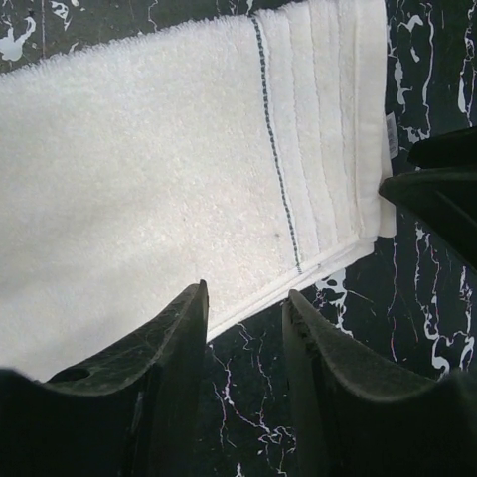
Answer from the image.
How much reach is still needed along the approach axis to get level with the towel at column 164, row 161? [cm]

about 8.3 cm

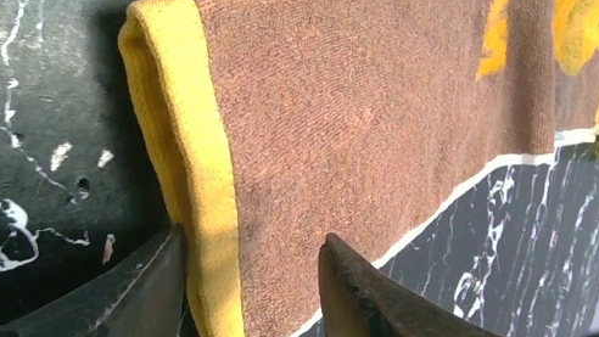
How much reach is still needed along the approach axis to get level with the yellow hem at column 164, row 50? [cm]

about 1.6 cm

